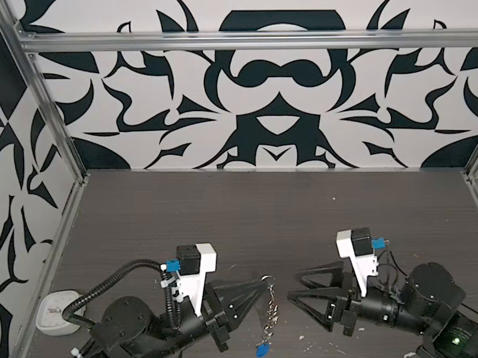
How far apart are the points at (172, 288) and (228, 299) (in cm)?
7.9
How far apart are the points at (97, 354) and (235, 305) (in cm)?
19.5
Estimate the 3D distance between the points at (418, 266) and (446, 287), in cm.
4.2
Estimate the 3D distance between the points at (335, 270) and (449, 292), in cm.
16.9
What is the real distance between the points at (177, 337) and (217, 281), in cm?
9.1
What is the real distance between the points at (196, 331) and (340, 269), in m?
0.236
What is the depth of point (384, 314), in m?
0.585
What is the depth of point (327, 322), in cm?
58.9
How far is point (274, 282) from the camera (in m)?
0.609
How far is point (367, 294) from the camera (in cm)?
59.0
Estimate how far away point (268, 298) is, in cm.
60.6
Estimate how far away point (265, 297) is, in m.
0.605
